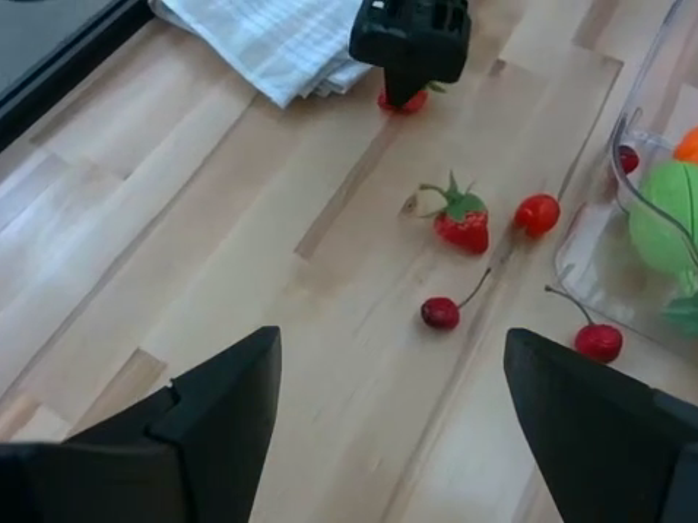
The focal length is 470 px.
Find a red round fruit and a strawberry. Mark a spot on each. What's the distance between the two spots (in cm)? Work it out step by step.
Red round fruit: pixel (538, 215), depth ≈ 28.5 cm
Strawberry: pixel (459, 224), depth ≈ 27.5 cm
Offset across the image ≈ 5.0 cm
Depth offset = 28.5 − 27.5 = 1.0 cm
Straight-line distance = √(offset across the image² + depth offset²) = √(5.0² + 1.0²) = 5.1 cm
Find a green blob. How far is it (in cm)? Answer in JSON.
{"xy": [684, 189], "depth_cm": 25.2}
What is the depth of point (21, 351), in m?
0.275
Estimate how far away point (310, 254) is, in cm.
29.7
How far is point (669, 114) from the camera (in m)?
0.339
